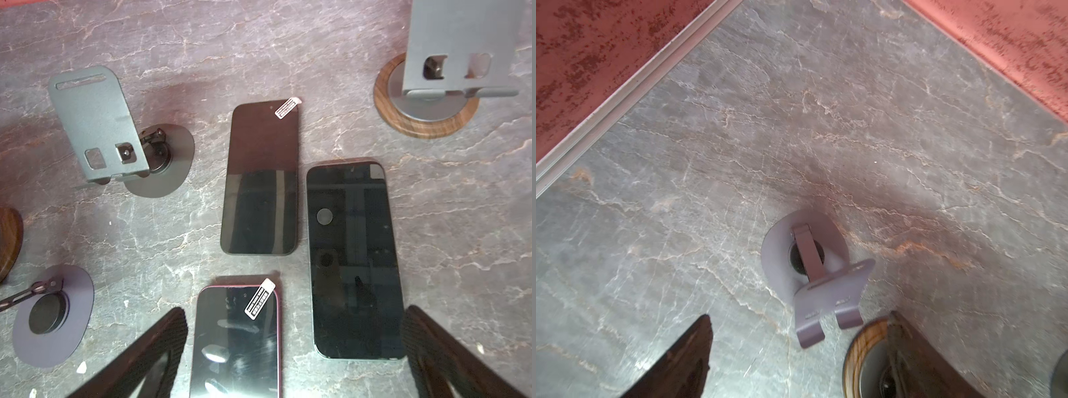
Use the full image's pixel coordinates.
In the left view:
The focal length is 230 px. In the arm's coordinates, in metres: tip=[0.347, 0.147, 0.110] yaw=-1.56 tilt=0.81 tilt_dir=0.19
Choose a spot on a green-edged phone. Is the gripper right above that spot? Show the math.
Green-edged phone: at (352, 262)
Going straight down, the gripper lands at: (310, 299)
Error right in the image ≈ 0.034 m
Error up in the image ≈ 0.027 m
Image right, in the arm's axes = (cos(yaw), sin(yaw)) = (cos(-1.56), sin(-1.56)) = (0.011, -1.000)
Image up, in the arm's axes = (-sin(yaw), cos(yaw)) = (1.000, 0.011)
Move = error right × image right + error up × image up = 0.034 × (0.011, -1.000) + 0.027 × (1.000, 0.011) = (0.027, -0.034) m
Target = tip + move = (0.347, 0.147) + (0.027, -0.034) = (0.374, 0.113) m
Length of the move = √(0.027² + (-0.034)²) = 0.043 m
Lined up (within 0.02 m)? 0.043 ≥ 0.02, so no
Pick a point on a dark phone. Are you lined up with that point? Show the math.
Dark phone: at (263, 179)
Going straight down, the gripper lands at: (310, 299)
Error right in the image ≈ -0.042 m
Error up in the image ≈ 0.099 m
Image right, in the arm's axes = (cos(yaw), sin(yaw)) = (cos(-1.56), sin(-1.56)) = (0.011, -1.000)
Image up, in the arm's axes = (-sin(yaw), cos(yaw)) = (1.000, 0.011)
Move = error right × image right + error up × image up = -0.042 × (0.011, -1.000) + 0.099 × (1.000, 0.011) = (0.099, 0.043) m
Target = tip + move = (0.347, 0.147) + (0.099, 0.043) = (0.446, 0.190) m
Length of the move = √(0.099² + 0.043²) = 0.108 m
Lined up (within 0.02 m)? 0.108 ≥ 0.02, so no
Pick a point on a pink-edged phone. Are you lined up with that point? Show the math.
Pink-edged phone: at (238, 344)
Going straight down, the gripper lands at: (310, 299)
Error right in the image ≈ -0.058 m
Error up in the image ≈ -0.030 m
Image right, in the arm's axes = (cos(yaw), sin(yaw)) = (cos(-1.56), sin(-1.56)) = (0.011, -1.000)
Image up, in the arm's axes = (-sin(yaw), cos(yaw)) = (1.000, 0.011)
Move = error right × image right + error up × image up = -0.058 × (0.011, -1.000) + (-0.030) × (1.000, 0.011) = (-0.031, 0.058) m
Target = tip + move = (0.347, 0.147) + (-0.031, 0.058) = (0.316, 0.205) m
Length of the move = √((-0.031)² + 0.058²) = 0.066 m
Lined up (within 0.02 m)? 0.066 ≥ 0.02, so no
